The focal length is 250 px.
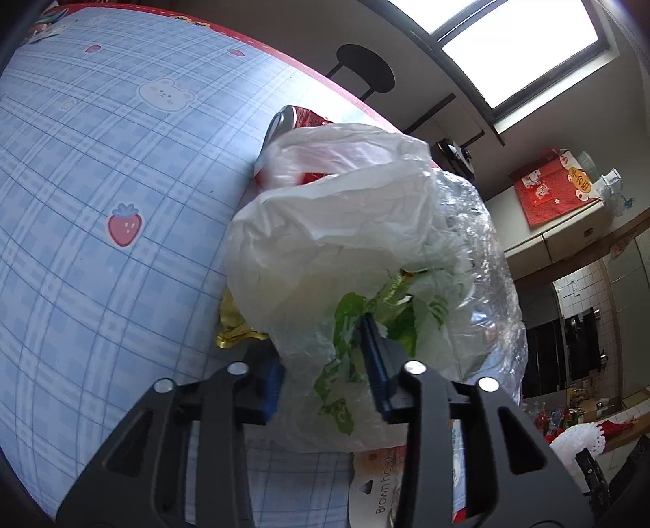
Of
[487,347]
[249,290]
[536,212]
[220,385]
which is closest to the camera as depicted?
[220,385]

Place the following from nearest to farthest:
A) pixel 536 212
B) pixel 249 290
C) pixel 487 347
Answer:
1. pixel 249 290
2. pixel 487 347
3. pixel 536 212

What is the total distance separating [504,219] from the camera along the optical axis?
132.6cm

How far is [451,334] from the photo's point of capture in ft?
0.38

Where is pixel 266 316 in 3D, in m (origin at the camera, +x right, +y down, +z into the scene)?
(-0.022, 0.022, 0.093)

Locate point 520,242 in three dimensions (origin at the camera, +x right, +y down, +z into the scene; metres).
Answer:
(1.203, -0.112, 1.195)

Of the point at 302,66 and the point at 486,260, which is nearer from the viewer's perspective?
the point at 486,260

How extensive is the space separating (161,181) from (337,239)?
0.438ft

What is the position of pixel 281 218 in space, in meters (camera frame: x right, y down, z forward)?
(-0.016, -0.015, 0.090)

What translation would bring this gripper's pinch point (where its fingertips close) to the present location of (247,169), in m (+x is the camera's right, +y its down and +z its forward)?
(-0.062, -0.108, 0.056)

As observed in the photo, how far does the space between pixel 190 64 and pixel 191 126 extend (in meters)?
0.13

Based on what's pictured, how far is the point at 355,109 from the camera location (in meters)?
0.36

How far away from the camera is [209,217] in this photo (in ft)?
0.50

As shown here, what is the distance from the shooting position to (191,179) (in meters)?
0.15

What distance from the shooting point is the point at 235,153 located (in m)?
0.19

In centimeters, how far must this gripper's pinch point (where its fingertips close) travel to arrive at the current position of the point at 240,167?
13.8

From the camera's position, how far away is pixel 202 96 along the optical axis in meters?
0.19

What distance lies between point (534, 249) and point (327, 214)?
1.66 meters

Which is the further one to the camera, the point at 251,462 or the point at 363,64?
the point at 363,64

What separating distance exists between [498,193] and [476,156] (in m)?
0.44

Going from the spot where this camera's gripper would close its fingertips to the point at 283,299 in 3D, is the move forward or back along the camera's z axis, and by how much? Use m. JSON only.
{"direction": "back", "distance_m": 0.038}

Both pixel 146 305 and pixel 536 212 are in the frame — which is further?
pixel 536 212

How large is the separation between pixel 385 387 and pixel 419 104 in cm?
140.5

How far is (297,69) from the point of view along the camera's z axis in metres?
0.32

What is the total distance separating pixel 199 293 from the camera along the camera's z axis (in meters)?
0.13

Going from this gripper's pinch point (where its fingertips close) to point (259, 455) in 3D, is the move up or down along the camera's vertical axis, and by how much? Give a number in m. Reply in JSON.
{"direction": "down", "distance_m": 0.080}

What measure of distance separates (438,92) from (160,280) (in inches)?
55.47
